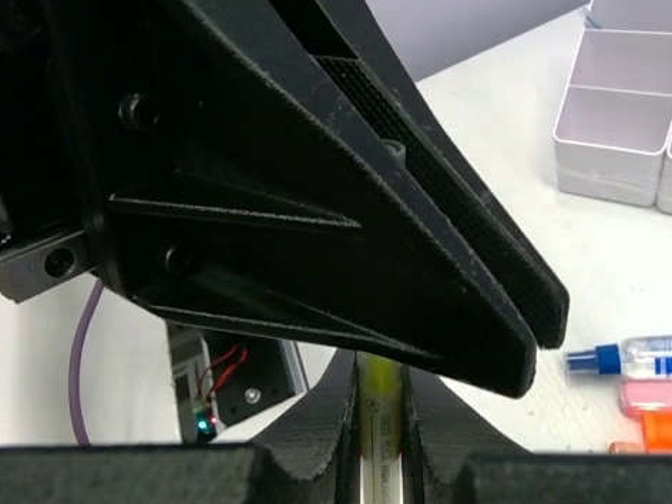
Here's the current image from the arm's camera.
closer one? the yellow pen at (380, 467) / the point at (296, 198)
point at (296, 198)
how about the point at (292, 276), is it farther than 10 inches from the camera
No.
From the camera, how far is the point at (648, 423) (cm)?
37.4
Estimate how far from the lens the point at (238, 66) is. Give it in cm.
8.2
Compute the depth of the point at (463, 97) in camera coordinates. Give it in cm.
66.1
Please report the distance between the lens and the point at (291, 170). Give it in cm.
9.3
